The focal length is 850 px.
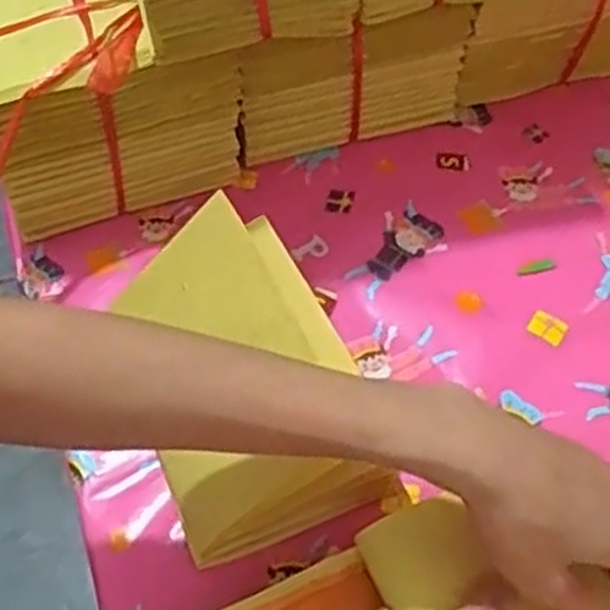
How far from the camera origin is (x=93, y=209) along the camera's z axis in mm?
563

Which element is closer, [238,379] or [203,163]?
[238,379]

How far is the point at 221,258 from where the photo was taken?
48.4cm

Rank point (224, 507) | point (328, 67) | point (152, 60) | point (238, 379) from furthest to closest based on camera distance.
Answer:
point (328, 67) > point (152, 60) > point (224, 507) > point (238, 379)

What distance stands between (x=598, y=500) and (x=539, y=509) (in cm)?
3.0

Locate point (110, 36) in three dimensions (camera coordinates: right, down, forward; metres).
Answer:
(-0.114, -0.158, 0.477)

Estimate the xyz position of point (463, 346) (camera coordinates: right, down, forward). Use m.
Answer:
(0.096, 0.024, 0.539)

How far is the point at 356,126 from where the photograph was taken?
1.990 ft

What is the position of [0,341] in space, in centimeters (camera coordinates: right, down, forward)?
(-11.7, 1.4, 31.9)

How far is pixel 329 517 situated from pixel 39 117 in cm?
28.0

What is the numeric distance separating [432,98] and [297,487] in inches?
12.18

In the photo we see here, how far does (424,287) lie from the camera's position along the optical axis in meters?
0.559

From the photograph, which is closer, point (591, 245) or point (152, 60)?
point (152, 60)

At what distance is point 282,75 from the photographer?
0.543m

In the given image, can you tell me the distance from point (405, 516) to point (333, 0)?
276mm

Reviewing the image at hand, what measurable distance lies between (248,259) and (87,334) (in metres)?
0.168

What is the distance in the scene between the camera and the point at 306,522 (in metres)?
0.470

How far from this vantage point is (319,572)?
442 mm

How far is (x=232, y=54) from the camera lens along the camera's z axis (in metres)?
0.500

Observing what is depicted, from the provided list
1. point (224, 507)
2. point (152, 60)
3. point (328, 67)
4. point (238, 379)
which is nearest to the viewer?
point (238, 379)

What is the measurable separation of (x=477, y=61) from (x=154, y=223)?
9.98 inches

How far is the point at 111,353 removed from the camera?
332 mm

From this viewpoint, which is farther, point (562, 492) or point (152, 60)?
point (152, 60)
